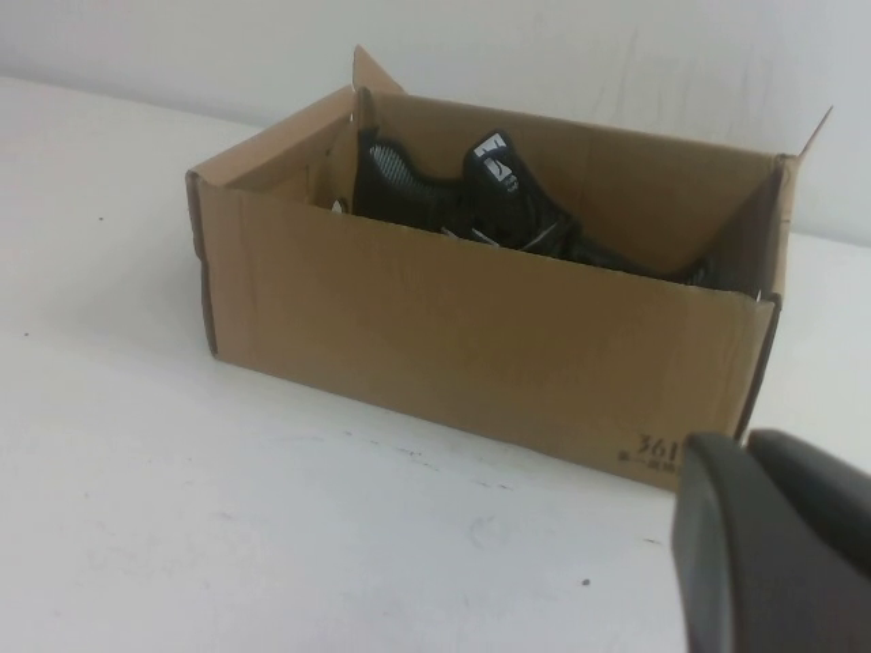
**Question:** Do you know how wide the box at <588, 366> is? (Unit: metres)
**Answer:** 0.320 m.

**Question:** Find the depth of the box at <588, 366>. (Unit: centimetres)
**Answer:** 42.5 cm.

